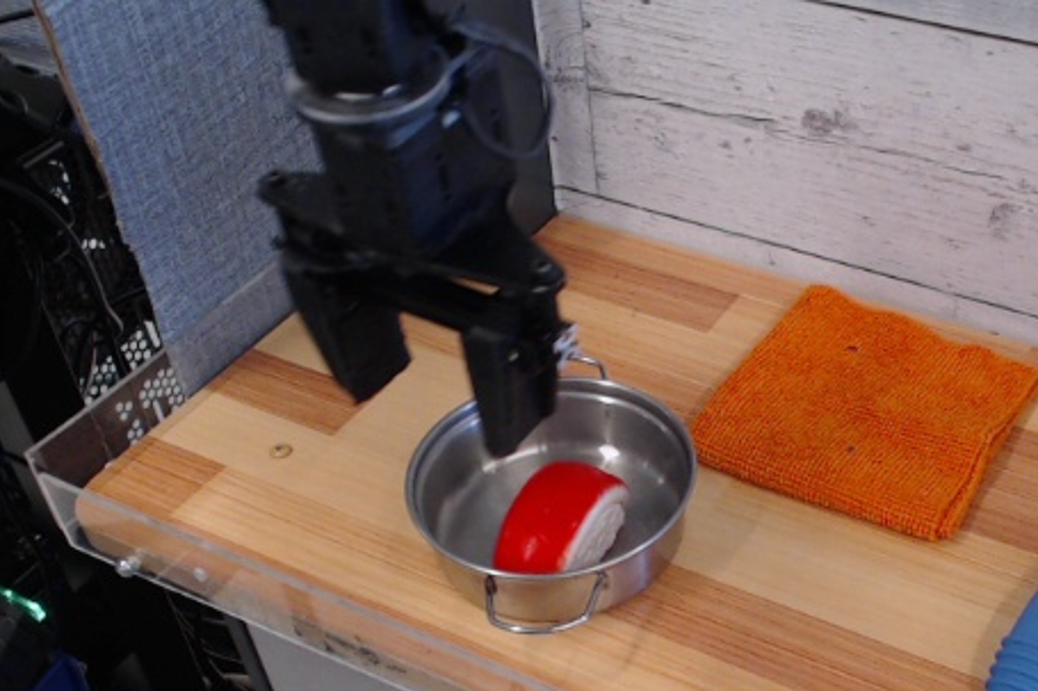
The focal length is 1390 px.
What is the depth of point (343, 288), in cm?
40.5
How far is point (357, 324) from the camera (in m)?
0.416
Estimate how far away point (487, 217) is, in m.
0.380
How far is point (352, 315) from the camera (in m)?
0.416
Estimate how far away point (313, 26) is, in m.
0.325
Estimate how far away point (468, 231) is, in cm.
37.6
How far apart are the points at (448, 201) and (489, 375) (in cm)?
4.7
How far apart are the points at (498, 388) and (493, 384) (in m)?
0.002
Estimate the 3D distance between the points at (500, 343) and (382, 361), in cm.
7.9
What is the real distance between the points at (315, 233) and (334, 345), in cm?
3.3
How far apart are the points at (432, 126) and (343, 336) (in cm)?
8.4
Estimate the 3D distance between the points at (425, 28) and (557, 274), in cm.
6.7
